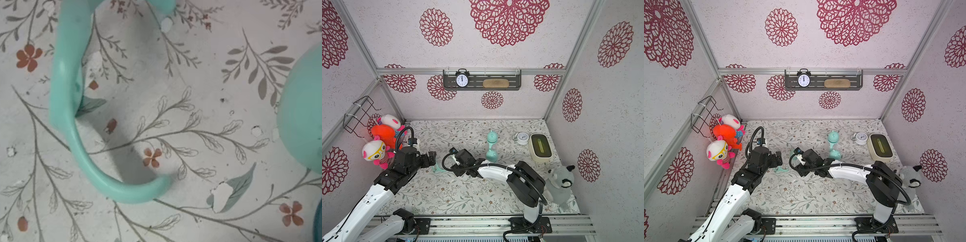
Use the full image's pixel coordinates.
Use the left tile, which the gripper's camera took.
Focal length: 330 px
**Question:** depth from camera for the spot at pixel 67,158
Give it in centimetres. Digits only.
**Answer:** 21.1

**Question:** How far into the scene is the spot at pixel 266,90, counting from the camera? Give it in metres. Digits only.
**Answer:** 0.199

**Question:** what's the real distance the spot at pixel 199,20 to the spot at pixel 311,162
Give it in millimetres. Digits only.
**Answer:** 118

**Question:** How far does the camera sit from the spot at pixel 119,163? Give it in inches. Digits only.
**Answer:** 8.0

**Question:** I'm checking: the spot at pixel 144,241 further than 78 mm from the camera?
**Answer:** yes

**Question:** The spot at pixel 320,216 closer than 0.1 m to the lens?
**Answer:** no

